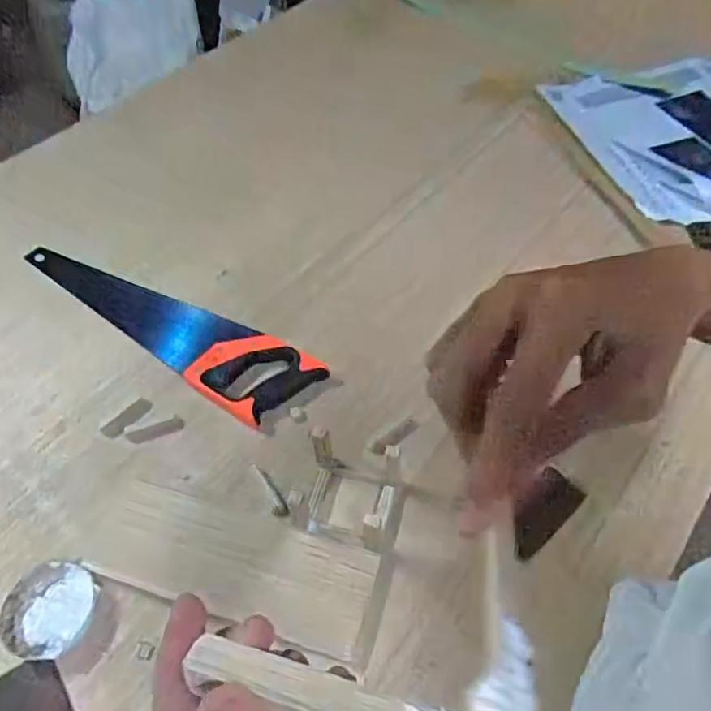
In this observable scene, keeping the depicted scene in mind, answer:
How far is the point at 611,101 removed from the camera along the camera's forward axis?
1.039 meters

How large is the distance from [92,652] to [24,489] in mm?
207

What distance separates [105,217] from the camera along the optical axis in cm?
86.8

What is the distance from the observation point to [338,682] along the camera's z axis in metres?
0.178

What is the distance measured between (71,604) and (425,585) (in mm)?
345

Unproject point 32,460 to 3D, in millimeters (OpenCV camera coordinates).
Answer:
(-376, 122, 660)

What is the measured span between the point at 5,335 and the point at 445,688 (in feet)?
2.335

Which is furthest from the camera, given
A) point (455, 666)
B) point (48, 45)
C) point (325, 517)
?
point (48, 45)

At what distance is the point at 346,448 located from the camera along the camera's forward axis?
0.653 m

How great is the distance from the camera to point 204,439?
659 mm

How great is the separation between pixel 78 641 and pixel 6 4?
84.66 inches

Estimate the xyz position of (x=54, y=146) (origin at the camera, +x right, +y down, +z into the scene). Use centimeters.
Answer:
(-46.6, -32.4, 88.0)

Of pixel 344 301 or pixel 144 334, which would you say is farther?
pixel 344 301

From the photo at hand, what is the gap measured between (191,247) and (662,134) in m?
0.821

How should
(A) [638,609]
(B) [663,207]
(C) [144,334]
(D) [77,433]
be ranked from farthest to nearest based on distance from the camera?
1. (B) [663,207]
2. (C) [144,334]
3. (D) [77,433]
4. (A) [638,609]

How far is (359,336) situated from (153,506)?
1.438ft

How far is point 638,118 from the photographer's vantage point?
101.1 cm

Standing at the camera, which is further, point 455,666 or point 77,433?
point 77,433

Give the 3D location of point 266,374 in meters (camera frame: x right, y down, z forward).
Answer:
(-0.108, 0.023, 0.691)

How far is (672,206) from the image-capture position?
2.822ft

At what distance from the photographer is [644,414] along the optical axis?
0.226m

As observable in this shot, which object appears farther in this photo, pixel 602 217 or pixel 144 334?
pixel 602 217

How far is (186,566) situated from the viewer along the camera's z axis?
567 mm
